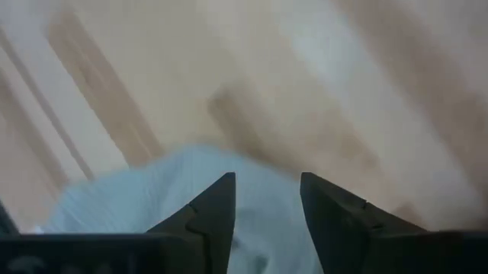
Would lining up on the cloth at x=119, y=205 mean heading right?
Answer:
Nope
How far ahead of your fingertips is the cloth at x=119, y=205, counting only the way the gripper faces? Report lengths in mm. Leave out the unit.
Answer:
90
